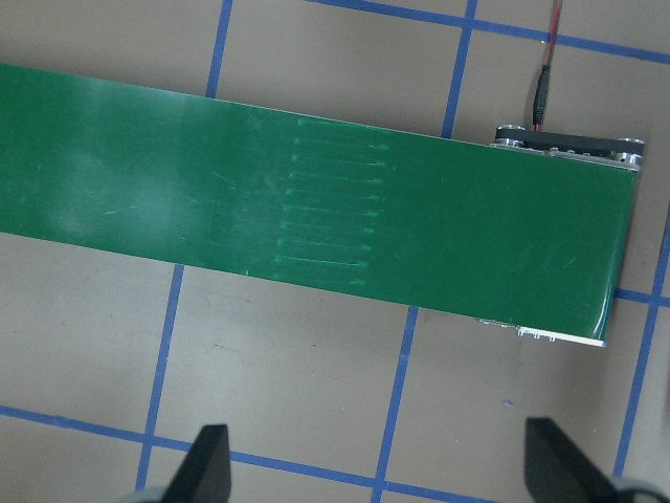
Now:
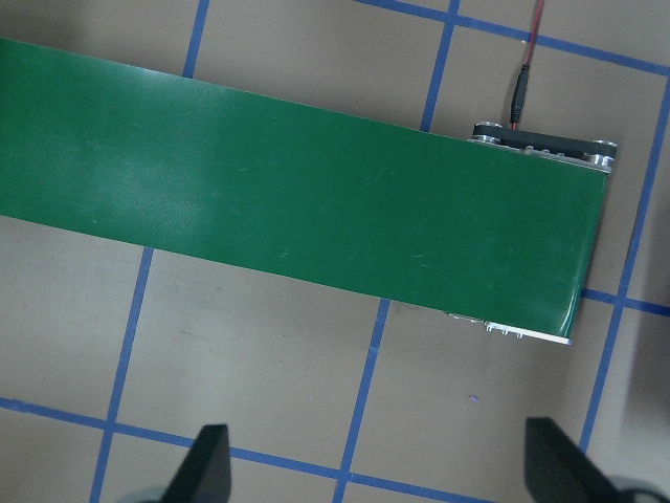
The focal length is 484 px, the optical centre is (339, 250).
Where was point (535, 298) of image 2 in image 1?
[566, 300]
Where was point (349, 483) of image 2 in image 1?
[384, 492]
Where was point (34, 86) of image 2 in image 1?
[66, 114]
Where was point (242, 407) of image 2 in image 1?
[275, 417]
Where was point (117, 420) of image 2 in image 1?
[155, 433]
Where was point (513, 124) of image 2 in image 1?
[536, 125]
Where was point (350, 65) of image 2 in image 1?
[369, 76]
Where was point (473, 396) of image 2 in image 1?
[507, 401]
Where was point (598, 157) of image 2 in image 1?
[625, 155]
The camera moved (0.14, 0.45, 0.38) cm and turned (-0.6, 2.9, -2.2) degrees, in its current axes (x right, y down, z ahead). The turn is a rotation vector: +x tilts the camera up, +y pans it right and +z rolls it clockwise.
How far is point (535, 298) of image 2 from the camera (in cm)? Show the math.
Same point in image 1: (566, 300)
Lens distortion: small
Without the rotation = (566, 300) rotated by (0.6, -2.9, 2.2) degrees = (535, 302)
Parallax in y = 302 − 298 = 4 px, too small to triangulate
Estimated depth ≈ 42.9 cm
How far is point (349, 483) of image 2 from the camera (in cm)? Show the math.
Same point in image 1: (384, 492)
Lens distortion: small
Without the rotation = (384, 492) rotated by (0.6, -2.9, 2.2) degrees = (350, 486)
Parallax in y = 486 − 483 = 3 px, too small to triangulate
Estimated depth ≈ 50.4 cm
